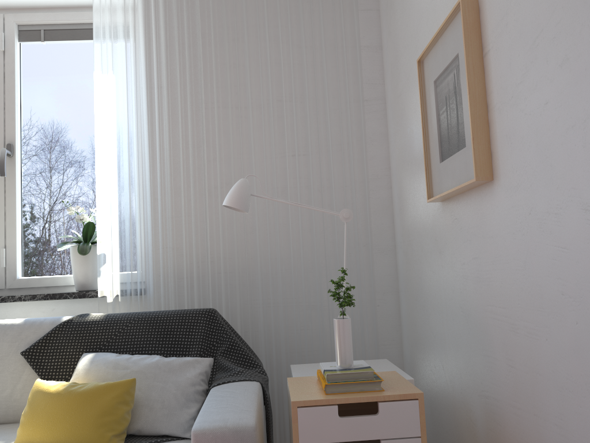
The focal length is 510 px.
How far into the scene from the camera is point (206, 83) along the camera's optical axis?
245 cm

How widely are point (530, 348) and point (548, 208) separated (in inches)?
13.8

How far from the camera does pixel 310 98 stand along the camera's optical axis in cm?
247

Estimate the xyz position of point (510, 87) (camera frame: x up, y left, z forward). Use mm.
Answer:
(356, -538, 1276)

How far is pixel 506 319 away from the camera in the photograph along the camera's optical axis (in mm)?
1354

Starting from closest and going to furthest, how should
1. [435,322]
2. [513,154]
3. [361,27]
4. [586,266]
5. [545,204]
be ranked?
[586,266] < [545,204] < [513,154] < [435,322] < [361,27]

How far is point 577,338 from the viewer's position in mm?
1044

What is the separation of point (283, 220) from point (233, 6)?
106cm

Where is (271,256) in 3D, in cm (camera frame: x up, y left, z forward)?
(-12, 11, 239)

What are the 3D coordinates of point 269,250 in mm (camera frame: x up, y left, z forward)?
(-92, 117, 2388)

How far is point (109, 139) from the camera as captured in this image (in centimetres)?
238

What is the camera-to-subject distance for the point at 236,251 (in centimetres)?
239

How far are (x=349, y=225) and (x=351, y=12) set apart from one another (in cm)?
104

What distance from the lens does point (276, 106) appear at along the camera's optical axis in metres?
2.43

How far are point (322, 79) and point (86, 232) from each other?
53.5 inches

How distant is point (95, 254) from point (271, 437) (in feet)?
3.96

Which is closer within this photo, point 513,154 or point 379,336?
point 513,154

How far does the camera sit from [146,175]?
2380 mm

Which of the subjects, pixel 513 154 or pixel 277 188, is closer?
pixel 513 154

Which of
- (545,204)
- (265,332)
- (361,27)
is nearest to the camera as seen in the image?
(545,204)

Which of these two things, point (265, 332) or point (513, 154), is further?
point (265, 332)

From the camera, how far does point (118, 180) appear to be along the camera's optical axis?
2.36 metres

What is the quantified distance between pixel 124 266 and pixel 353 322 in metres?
1.09
